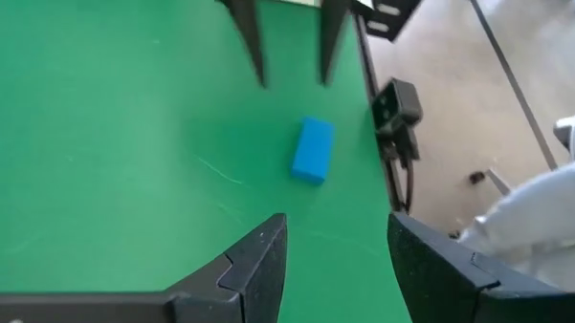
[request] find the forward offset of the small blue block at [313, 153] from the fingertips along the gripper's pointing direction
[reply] 164 mm
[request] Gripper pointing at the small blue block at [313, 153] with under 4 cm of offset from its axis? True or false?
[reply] true
